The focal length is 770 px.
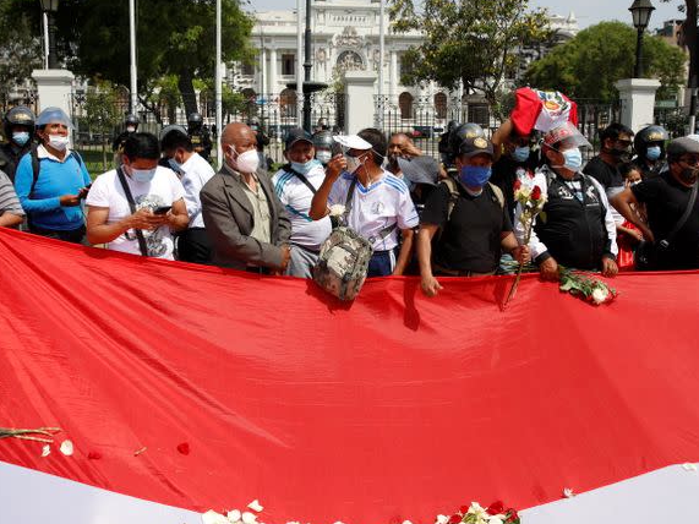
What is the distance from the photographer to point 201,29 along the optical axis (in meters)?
29.9

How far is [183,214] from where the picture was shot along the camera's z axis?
4803mm

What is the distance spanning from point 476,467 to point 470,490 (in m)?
0.14

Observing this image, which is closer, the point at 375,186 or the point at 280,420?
the point at 280,420

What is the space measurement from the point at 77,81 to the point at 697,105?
107 ft

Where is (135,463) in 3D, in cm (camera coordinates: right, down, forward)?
(-101, 95, 364)

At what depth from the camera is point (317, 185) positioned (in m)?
5.67

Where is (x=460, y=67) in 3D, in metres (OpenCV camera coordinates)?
(4.15, -7.23, 28.55)

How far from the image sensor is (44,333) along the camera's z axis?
3977 mm

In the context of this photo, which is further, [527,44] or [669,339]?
[527,44]

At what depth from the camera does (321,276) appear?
4.35 metres

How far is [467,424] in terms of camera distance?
4.07m

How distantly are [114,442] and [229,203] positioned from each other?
159cm

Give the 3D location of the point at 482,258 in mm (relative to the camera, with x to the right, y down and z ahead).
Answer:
(826, -20, 4773)

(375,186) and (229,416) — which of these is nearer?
(229,416)

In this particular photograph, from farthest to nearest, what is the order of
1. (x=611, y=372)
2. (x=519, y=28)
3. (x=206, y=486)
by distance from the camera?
(x=519, y=28), (x=611, y=372), (x=206, y=486)

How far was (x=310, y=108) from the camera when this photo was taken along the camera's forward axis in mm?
17244

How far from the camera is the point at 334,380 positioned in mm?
4153

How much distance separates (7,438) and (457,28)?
1052 inches

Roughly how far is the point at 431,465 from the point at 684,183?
3.11m

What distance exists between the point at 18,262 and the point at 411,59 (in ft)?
100.0

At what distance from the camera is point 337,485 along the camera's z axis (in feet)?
12.3

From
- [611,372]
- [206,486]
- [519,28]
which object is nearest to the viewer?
[206,486]
